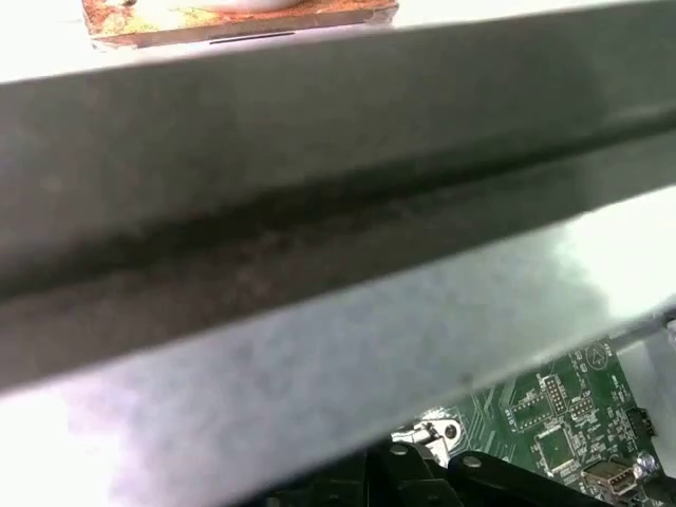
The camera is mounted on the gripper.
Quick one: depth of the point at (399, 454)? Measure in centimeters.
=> The camera is 13.5 centimeters from the point at (399, 454).
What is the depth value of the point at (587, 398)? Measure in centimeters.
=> 19.1 centimeters.
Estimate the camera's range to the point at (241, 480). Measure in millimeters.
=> That's 126 millimeters.
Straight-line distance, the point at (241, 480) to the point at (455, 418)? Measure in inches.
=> It comes to 3.6 inches.
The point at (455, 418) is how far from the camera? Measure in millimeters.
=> Its depth is about 173 millimeters.
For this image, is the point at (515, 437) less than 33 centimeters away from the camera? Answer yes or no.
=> yes
